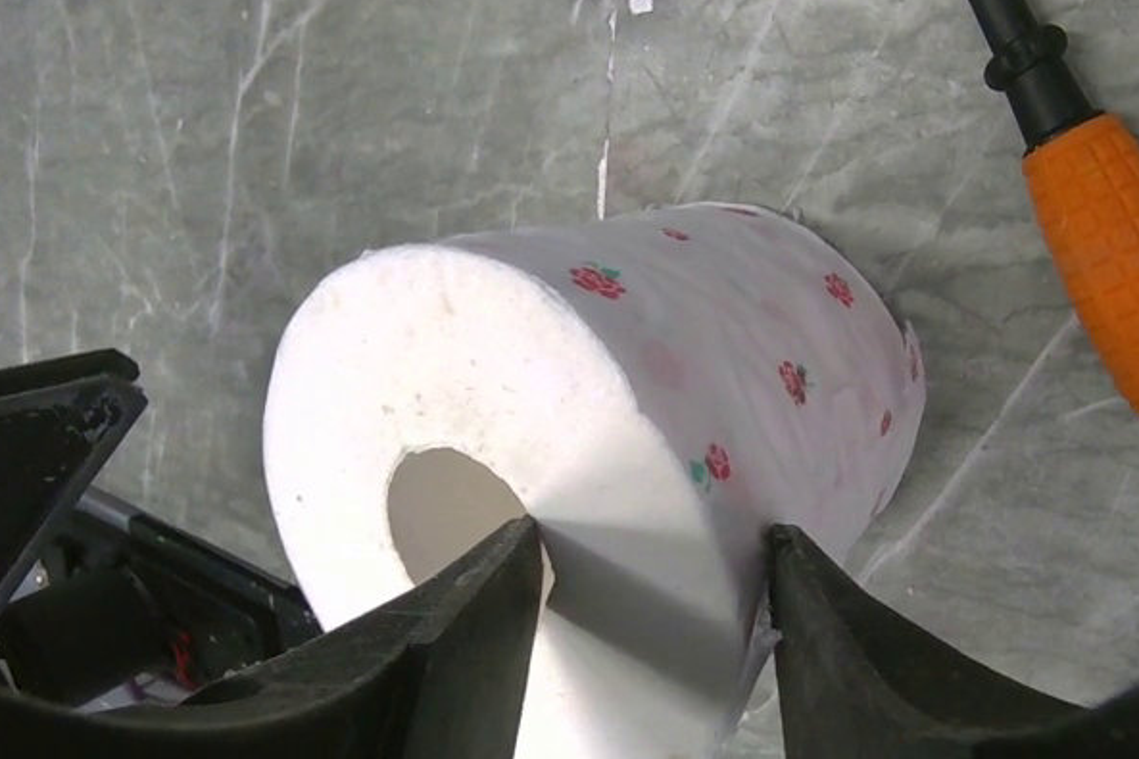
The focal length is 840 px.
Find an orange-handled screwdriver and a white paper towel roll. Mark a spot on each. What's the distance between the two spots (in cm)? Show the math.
Orange-handled screwdriver: at (1128, 254), depth ~ 16.6 cm
White paper towel roll: at (636, 377), depth ~ 12.6 cm
Offset across the image ~ 10.0 cm
Depth offset = 16.6 - 12.6 = 4.0 cm
Distance = sqrt(offset across the image**2 + depth offset**2) = sqrt(10.0**2 + 4.0**2) = 10.8 cm
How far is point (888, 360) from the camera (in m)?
0.201
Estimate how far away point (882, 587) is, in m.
0.244
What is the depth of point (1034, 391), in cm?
20.7
